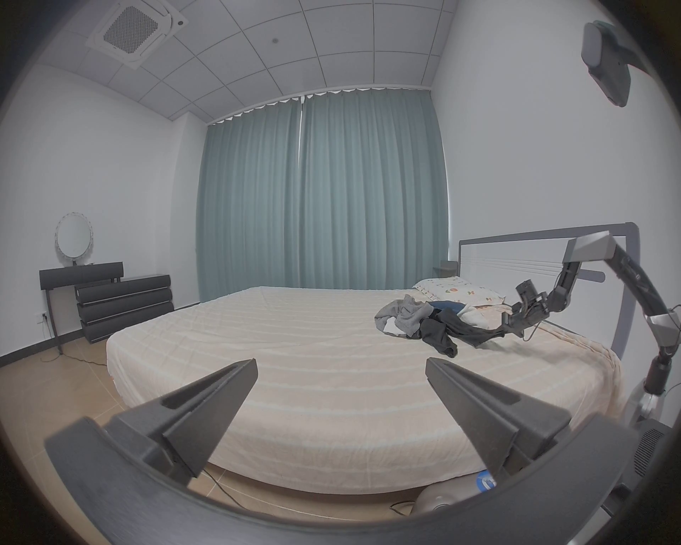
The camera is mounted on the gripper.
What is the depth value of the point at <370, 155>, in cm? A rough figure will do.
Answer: Approximately 185 centimetres.
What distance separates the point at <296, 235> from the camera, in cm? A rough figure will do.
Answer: Approximately 204 centimetres.
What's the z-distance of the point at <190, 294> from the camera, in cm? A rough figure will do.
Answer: Approximately 223 centimetres.
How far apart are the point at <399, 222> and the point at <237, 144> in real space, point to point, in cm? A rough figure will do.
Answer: Approximately 242 centimetres.
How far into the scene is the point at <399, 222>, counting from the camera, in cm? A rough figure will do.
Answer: Approximately 188 centimetres.
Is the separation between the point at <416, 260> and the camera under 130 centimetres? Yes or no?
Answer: No.
